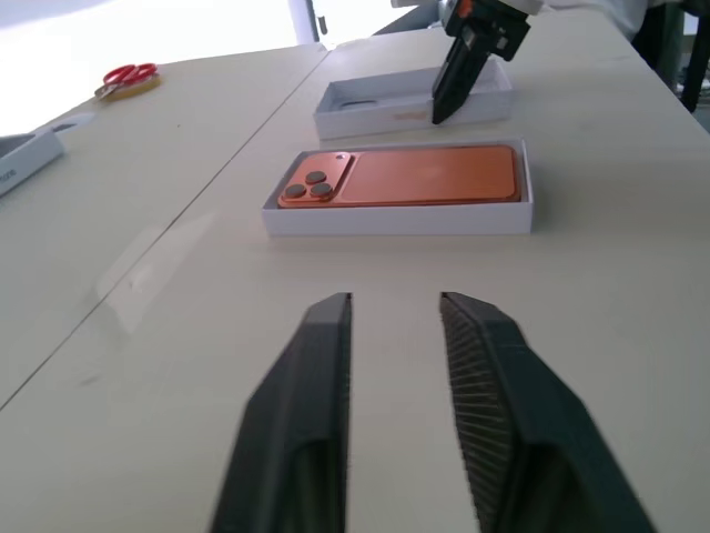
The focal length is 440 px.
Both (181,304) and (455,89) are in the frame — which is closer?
(181,304)

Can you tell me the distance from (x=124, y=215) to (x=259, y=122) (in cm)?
19.2

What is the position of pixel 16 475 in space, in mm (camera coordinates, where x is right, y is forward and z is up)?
(-157, 199, -96)

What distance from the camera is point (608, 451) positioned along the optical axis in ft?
0.19

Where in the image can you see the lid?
[377, 106]

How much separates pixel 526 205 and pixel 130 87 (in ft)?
2.34

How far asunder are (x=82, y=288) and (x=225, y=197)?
0.13 metres

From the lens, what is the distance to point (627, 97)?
0.38 metres

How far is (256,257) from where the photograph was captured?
29.7cm

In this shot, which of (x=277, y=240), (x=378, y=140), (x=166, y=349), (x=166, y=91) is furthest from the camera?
(x=166, y=91)

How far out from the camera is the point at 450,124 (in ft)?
1.31

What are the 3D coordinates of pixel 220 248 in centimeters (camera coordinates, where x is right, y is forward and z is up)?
(-9.8, 31.3, 1.5)

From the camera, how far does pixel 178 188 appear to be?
0.40 m

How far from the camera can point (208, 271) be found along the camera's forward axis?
29.4 cm

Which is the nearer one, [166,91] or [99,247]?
[99,247]

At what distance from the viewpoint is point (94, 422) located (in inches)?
8.42

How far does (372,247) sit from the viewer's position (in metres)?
0.28

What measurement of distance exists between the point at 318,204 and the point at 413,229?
0.213ft
